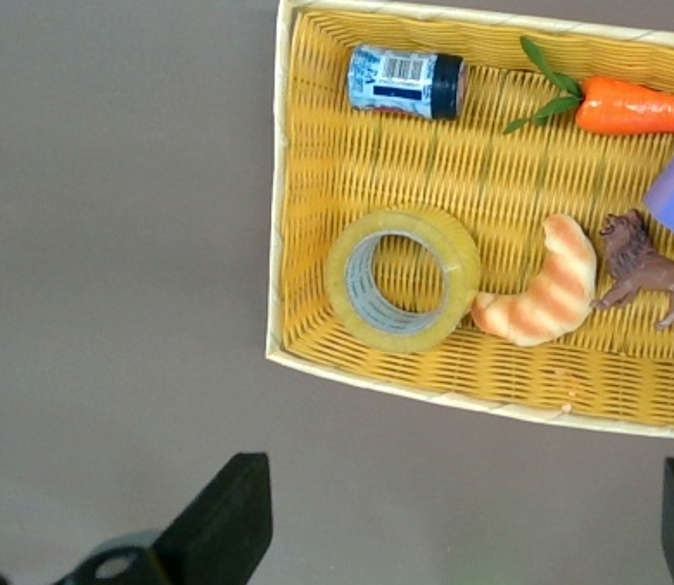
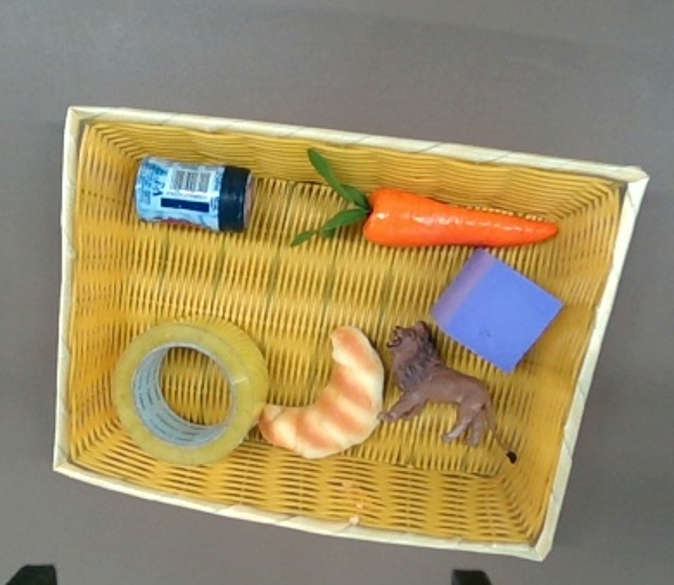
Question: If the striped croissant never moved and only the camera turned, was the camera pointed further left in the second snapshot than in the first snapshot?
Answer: No

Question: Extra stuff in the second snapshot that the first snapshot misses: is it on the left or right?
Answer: Right

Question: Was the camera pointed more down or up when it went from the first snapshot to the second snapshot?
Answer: Up

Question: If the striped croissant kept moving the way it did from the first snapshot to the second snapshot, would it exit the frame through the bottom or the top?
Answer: The bottom

